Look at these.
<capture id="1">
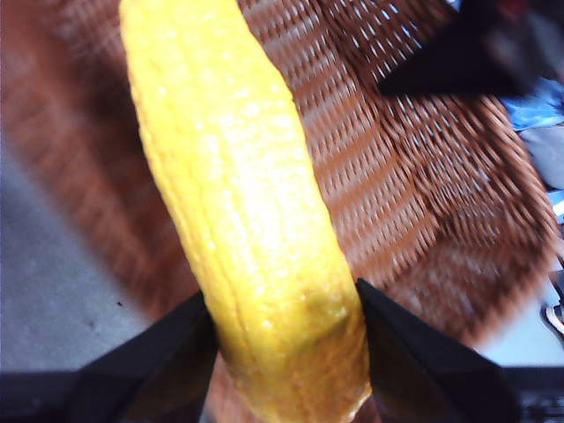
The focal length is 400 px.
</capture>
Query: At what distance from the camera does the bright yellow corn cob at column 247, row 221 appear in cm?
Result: Roughly 12.0 cm from the viewpoint.
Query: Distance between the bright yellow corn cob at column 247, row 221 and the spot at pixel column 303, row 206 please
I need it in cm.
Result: I'd say 1.9 cm.
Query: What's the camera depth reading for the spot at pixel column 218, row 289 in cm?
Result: Close to 12.5 cm.
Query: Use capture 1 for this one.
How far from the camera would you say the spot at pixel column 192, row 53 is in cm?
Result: Approximately 11.5 cm.
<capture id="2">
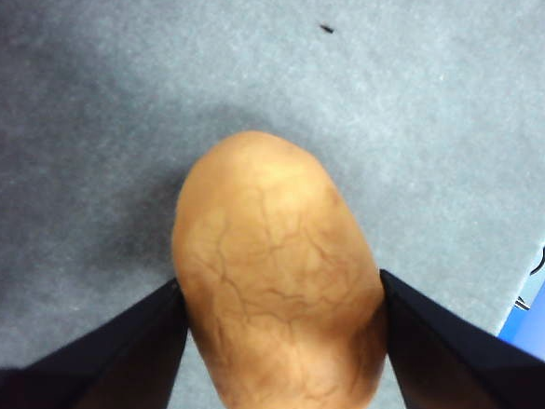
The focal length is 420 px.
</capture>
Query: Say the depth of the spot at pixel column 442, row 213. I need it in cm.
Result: 17.0 cm or so.
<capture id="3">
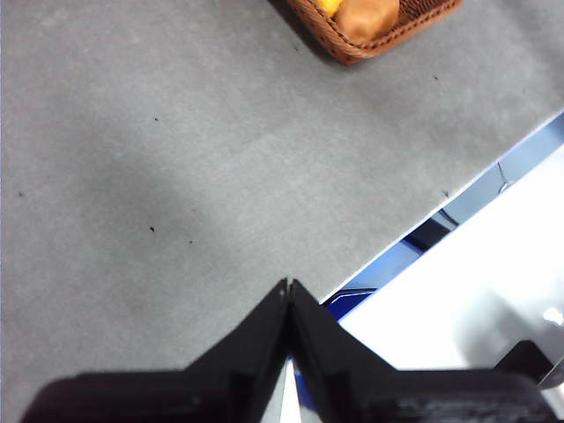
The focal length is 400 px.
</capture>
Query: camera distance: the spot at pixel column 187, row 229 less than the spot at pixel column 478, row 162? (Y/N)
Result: Y.
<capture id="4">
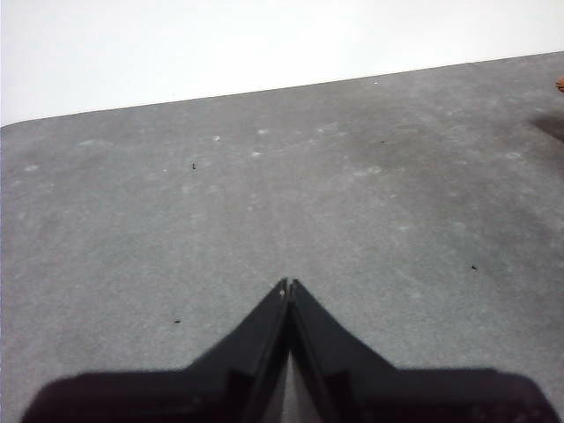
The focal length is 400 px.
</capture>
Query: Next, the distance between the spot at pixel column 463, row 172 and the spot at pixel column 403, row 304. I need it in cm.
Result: ~19.7 cm
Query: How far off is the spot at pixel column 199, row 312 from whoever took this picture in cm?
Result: About 28.1 cm from the camera.
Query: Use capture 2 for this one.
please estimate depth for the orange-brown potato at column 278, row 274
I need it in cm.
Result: Roughly 10.1 cm from the viewpoint.
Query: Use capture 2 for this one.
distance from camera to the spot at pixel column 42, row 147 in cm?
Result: Maybe 14.5 cm.
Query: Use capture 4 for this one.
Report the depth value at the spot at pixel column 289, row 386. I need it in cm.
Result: Looks like 22.8 cm.
